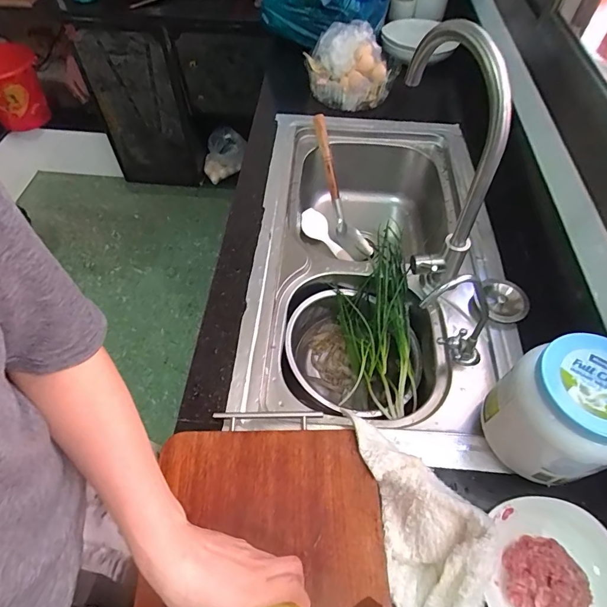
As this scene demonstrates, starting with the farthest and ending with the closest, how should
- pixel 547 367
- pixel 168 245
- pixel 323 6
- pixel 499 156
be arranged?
pixel 168 245 > pixel 323 6 > pixel 499 156 > pixel 547 367

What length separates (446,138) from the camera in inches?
40.00

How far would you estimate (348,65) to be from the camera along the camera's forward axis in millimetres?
995

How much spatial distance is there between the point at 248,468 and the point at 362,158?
2.620 feet

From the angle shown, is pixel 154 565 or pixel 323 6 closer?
pixel 154 565

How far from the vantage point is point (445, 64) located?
3.813 feet

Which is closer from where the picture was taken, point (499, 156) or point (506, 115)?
point (506, 115)

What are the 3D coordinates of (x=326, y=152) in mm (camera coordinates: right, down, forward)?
(54, -349, 954)

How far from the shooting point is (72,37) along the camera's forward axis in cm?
137.8

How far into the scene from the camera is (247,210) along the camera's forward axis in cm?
81.4

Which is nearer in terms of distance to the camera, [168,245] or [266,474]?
[266,474]

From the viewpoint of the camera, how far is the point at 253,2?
1.248m

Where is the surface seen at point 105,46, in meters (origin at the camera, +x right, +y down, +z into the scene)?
(-0.665, -0.864, 1.381)

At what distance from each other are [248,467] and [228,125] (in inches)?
62.71

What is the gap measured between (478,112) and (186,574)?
110.3cm

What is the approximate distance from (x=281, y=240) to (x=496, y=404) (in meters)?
0.461

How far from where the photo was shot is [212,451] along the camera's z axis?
522 mm

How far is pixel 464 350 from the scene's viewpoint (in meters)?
0.629

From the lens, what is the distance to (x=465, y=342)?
24.71 inches

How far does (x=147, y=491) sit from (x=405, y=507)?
1.013ft

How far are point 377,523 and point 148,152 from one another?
5.339ft

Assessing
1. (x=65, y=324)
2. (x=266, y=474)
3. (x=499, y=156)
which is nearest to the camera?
(x=65, y=324)

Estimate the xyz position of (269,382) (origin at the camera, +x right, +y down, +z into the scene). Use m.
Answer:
(-0.052, 0.121, 0.627)
